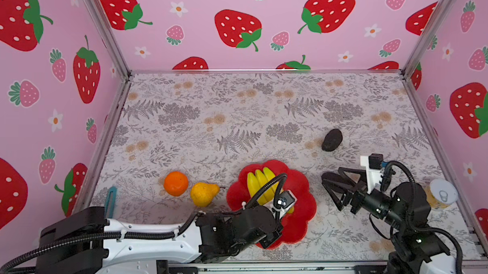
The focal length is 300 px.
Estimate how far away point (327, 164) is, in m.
0.974
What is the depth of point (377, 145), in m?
1.020
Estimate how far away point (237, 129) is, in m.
1.065
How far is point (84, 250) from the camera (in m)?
0.424
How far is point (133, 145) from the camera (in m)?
1.024
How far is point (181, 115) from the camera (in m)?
1.104
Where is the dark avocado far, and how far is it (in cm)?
(332, 139), 99.5 cm
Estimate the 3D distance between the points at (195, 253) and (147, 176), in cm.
47.5
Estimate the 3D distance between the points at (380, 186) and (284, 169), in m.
0.291
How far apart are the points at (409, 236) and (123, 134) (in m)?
0.908
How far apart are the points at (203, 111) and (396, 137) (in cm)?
70.0
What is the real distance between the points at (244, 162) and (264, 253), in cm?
28.4
